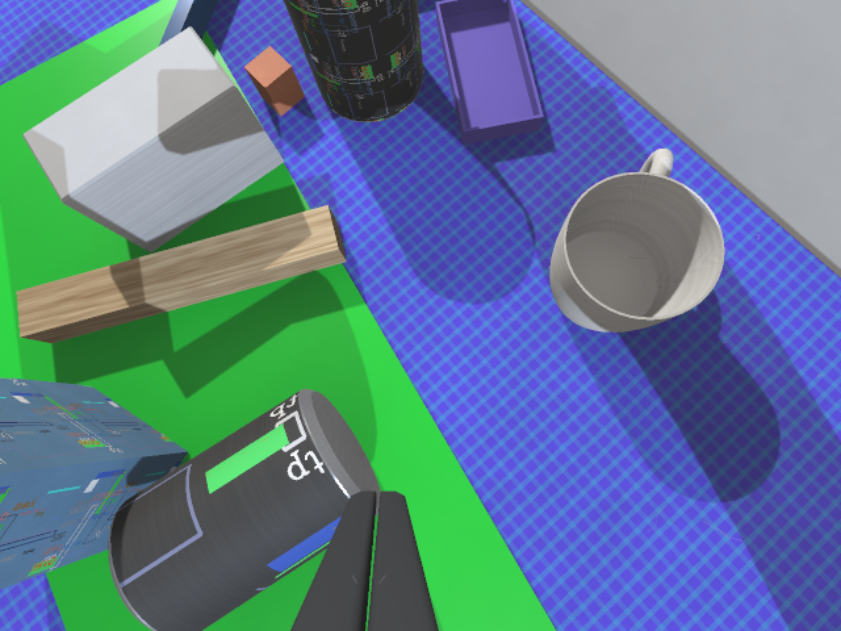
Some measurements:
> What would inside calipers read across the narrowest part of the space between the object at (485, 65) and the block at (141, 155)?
121 mm
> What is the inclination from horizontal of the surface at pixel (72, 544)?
90 deg
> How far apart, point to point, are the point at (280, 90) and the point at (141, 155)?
109 mm
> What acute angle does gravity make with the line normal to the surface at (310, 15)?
90 deg
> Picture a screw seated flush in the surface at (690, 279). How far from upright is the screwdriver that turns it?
86 deg
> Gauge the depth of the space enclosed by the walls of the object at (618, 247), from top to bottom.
61 mm
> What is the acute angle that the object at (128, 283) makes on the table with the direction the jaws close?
14 deg
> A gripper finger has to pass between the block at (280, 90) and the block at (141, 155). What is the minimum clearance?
15 mm
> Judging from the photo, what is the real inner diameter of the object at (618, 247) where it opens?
73 mm
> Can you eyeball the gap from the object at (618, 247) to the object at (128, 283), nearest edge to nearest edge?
124 mm
